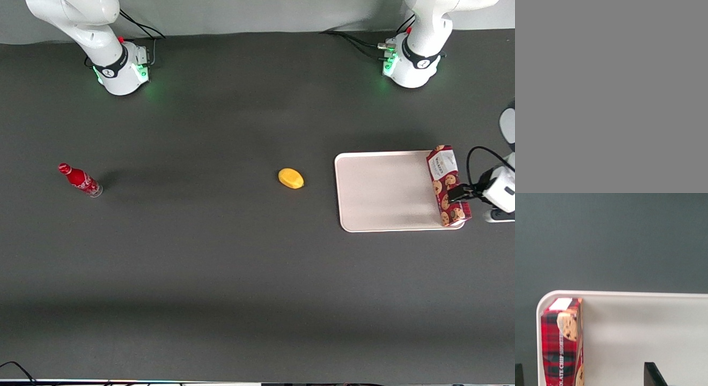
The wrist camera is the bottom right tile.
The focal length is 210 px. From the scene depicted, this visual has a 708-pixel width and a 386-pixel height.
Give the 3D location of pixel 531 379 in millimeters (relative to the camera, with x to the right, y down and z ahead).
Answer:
(-120, 134, 296)

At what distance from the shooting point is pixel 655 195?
28.5 centimetres

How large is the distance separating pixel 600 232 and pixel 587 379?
214 millimetres

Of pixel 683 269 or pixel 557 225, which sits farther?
pixel 683 269

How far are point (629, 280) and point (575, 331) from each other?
127 millimetres

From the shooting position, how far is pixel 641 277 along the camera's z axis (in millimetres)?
297

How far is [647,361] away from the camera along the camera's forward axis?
1.023 ft

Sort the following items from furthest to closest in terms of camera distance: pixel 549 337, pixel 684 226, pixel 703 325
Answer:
pixel 703 325 > pixel 684 226 > pixel 549 337

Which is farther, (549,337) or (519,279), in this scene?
(519,279)

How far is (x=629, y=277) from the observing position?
0.968ft

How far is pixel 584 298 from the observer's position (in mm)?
289

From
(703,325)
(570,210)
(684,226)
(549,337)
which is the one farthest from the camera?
(703,325)

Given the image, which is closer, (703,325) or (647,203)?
(647,203)

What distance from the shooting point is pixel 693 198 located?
0.29m

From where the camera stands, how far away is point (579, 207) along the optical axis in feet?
0.90

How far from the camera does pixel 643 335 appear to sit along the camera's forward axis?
0.31 m

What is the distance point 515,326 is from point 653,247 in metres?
0.22

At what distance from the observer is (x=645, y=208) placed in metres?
0.28

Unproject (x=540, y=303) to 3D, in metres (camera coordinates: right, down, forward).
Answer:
(-0.099, 0.020, 0.282)

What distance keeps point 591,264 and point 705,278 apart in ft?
0.54

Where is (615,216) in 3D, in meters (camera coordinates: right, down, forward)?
(0.005, -0.097, 0.283)

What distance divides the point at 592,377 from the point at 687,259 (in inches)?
8.73

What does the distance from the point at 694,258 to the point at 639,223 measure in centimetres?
9.4
